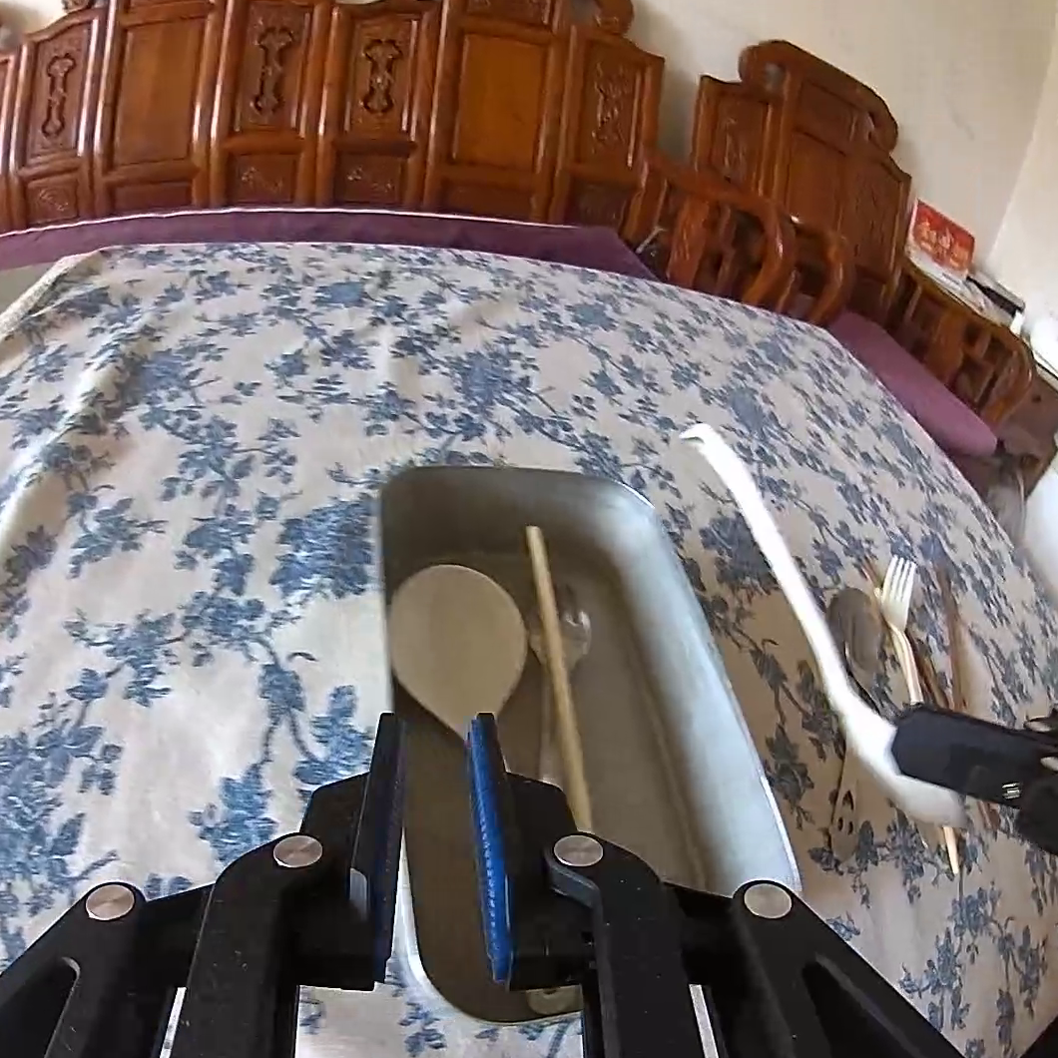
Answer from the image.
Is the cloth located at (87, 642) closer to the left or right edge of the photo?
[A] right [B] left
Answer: [B] left
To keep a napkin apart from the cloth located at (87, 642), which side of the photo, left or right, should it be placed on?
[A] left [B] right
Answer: [B] right
